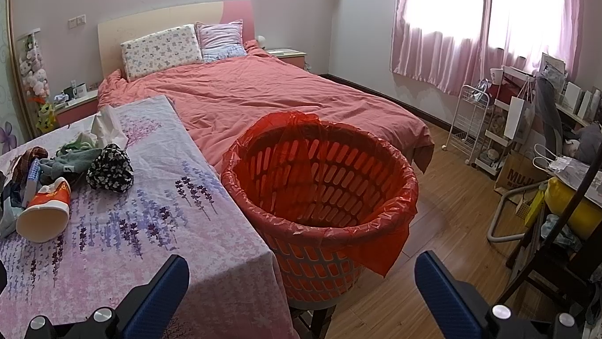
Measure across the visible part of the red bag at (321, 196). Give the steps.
Actual size ~ 24.6 cm
Endpoints: (221, 178), (415, 213)
Apparent size = sqrt((415 - 221)**2 + (213 - 178)**2) = 197 px
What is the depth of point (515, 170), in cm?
136.7
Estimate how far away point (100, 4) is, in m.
1.437
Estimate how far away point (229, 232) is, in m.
0.254
